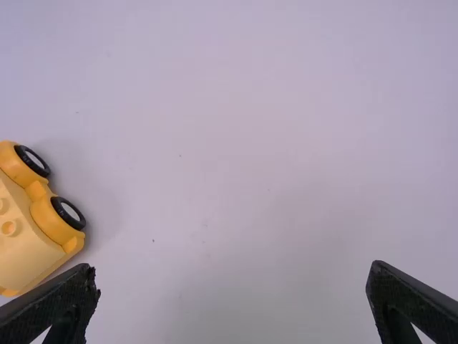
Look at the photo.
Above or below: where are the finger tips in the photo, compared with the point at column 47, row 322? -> above
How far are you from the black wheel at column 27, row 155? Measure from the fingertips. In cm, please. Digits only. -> 16.5
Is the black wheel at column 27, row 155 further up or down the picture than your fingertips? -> up
